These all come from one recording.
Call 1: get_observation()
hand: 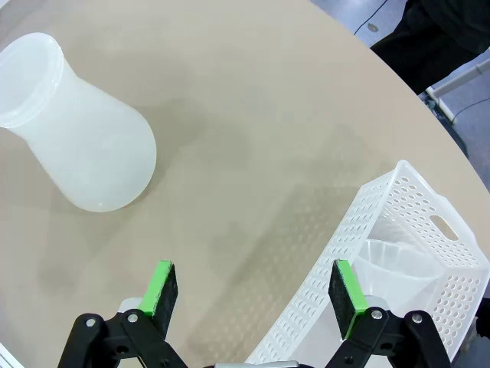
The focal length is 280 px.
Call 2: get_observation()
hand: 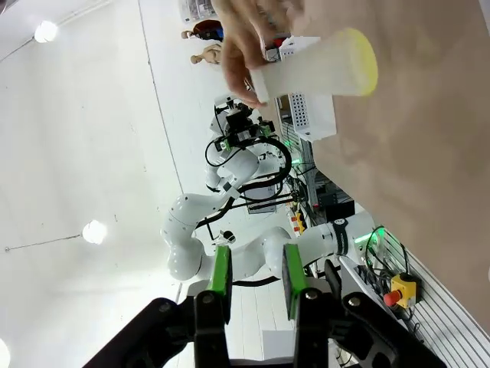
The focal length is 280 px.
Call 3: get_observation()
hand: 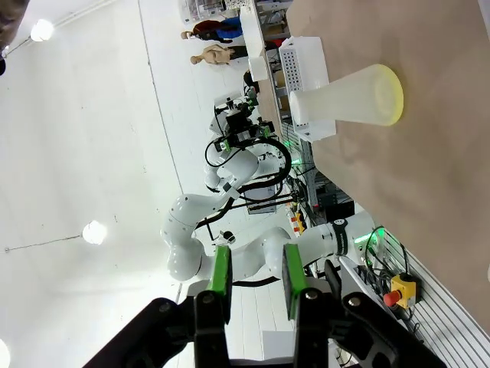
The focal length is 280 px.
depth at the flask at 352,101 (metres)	0.337
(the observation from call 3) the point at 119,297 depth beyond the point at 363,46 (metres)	3.023
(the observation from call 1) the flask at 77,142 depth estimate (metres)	0.133
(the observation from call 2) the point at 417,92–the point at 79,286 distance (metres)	4.736
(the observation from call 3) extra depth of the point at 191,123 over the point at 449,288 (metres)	4.119
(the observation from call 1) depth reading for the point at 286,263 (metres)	0.264
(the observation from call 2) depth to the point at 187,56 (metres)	4.103
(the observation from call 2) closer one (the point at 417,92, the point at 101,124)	point at 417,92
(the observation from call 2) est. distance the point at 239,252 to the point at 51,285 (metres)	4.600
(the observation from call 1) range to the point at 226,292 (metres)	0.250
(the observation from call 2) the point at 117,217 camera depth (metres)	4.709
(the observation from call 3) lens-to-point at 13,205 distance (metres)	3.279
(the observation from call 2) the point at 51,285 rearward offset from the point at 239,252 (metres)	2.809
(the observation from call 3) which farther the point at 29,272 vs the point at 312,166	point at 29,272
